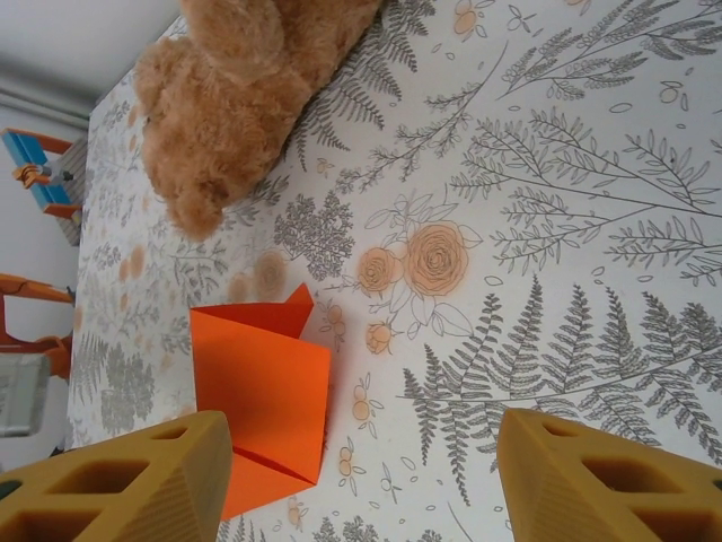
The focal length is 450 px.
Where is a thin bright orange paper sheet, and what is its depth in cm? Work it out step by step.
Pixel: (260, 375)
Edges: (248, 304), (288, 495)
Size in pixels = sqrt((288 - 248)^2 + (495 - 304)^2) = 195 px
Physical size: about 12.9 cm
Depth = focal length * physical size / size in pixels = 450 * 12.9 / 195 = 29.8 cm
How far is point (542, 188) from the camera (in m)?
0.20
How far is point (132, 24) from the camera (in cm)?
58.2
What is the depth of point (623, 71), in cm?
18.4
